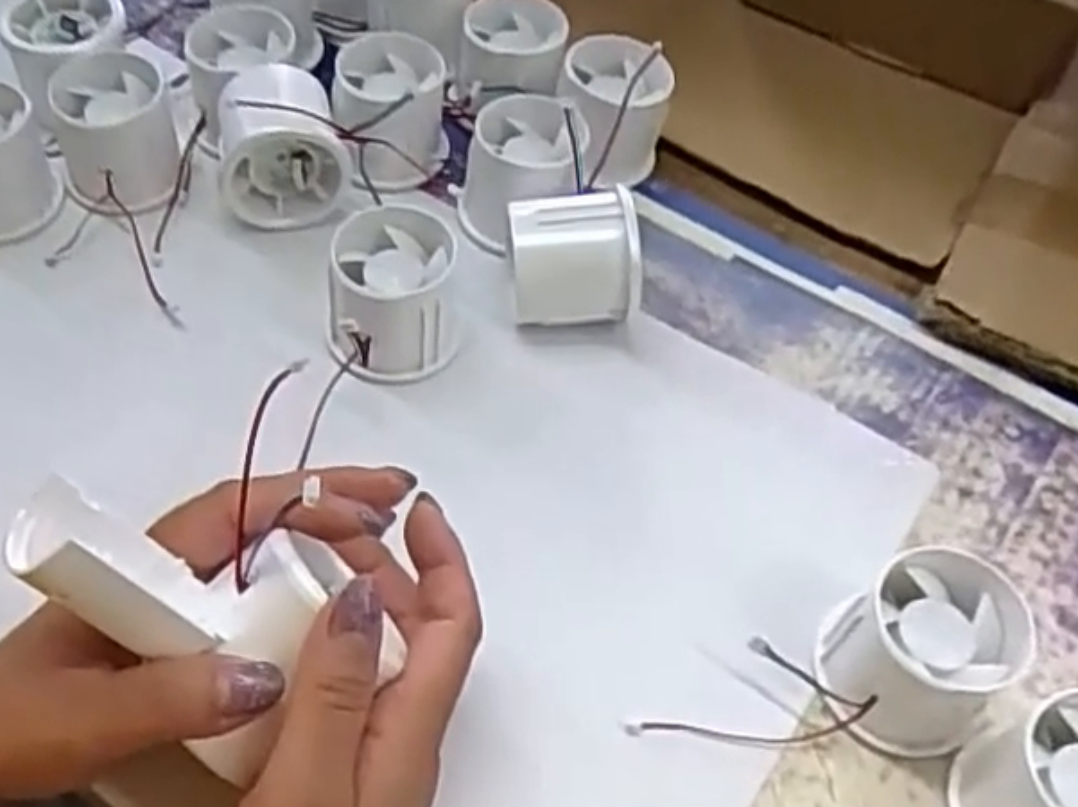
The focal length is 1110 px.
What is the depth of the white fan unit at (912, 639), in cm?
37.3
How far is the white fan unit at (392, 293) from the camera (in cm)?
45.6
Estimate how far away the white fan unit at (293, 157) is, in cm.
49.3
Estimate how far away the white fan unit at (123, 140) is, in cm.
50.6
